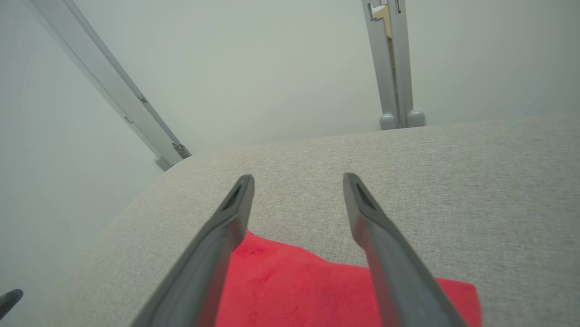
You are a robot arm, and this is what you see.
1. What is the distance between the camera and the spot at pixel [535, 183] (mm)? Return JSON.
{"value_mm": 180}
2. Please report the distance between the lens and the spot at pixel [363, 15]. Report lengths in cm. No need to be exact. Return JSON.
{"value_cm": 48}
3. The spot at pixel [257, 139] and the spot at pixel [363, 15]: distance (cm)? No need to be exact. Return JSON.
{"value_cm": 54}
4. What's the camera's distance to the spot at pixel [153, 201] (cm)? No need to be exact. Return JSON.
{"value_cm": 44}
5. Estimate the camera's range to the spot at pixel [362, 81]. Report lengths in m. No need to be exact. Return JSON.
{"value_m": 0.57}
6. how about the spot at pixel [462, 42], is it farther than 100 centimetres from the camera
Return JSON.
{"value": false}
